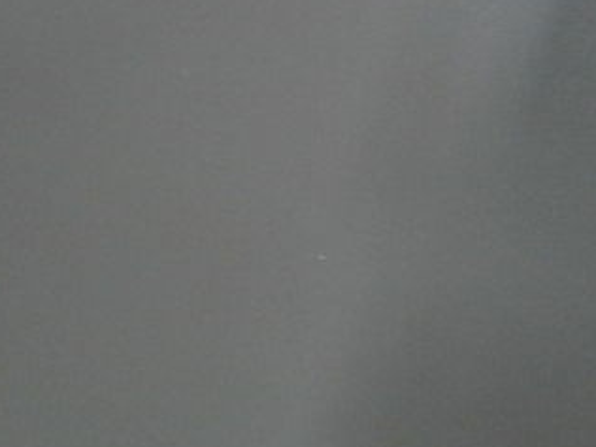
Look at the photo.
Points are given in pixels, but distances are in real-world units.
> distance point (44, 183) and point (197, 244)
9cm
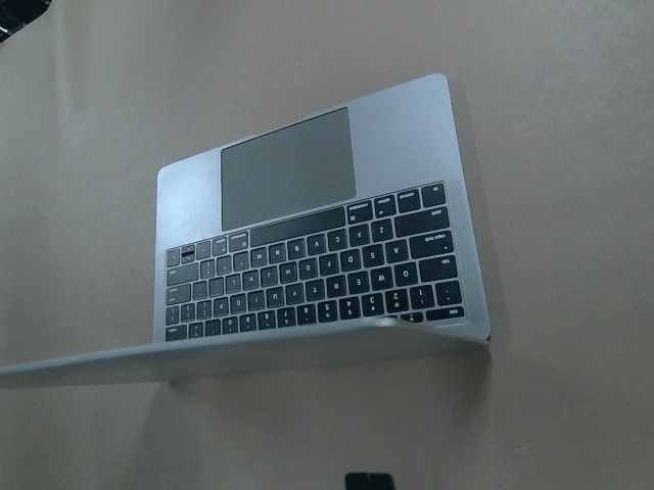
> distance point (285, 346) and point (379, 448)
21cm
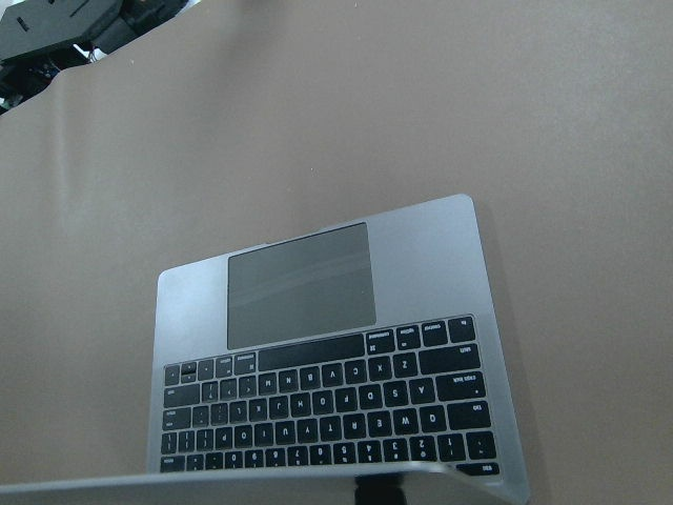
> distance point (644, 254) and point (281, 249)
27cm
